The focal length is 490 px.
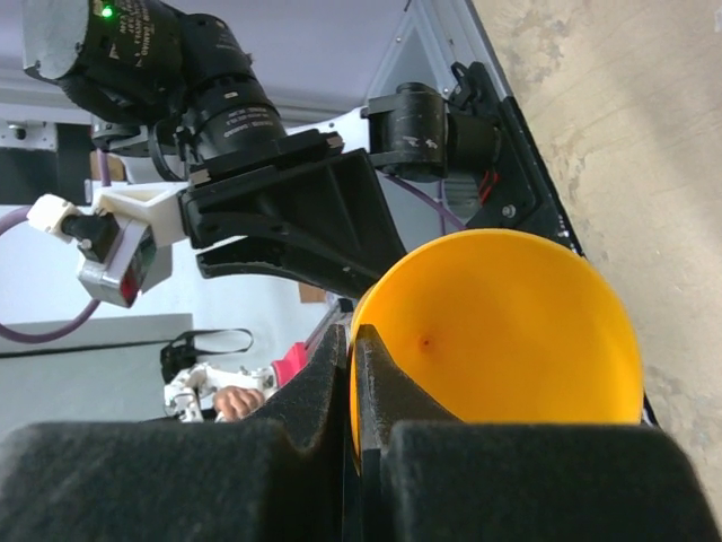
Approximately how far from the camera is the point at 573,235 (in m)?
0.457

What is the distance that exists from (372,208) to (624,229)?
25.0cm

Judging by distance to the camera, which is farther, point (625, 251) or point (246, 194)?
point (625, 251)

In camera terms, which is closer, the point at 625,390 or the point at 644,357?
the point at 625,390

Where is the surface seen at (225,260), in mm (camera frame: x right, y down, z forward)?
(-81, -6, 292)

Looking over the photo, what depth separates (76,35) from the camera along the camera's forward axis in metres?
0.224

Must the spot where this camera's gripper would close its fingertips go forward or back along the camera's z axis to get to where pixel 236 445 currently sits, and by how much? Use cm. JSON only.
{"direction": "back", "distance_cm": 11.7}

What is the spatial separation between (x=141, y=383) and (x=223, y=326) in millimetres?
514

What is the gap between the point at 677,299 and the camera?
0.366 m

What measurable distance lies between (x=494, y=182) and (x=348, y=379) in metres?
0.474

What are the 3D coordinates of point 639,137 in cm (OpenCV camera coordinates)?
(22.1, -10.7, 39.0)

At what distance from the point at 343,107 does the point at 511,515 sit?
0.882m

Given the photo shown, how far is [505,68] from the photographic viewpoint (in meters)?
0.531

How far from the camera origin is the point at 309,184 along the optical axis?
261mm

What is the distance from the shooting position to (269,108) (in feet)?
0.939

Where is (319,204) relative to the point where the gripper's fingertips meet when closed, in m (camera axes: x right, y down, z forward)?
(-0.019, -0.053, 0.113)

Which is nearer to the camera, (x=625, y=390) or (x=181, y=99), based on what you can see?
(x=625, y=390)

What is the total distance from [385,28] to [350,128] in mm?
330

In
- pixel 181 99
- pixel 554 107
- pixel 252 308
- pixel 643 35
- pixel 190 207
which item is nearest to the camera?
pixel 190 207

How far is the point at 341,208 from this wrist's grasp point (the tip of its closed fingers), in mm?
127

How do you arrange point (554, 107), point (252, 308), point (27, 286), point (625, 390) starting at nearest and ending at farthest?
point (625, 390) → point (554, 107) → point (27, 286) → point (252, 308)

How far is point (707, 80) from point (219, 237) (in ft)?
1.139

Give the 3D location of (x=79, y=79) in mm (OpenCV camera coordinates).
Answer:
(-137, -93, 236)

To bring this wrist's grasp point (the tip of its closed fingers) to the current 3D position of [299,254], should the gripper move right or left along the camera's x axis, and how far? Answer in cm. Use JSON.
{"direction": "left", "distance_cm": 3.4}

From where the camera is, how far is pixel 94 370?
252.7 cm

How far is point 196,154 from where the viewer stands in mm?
281

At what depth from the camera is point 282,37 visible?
0.705 meters
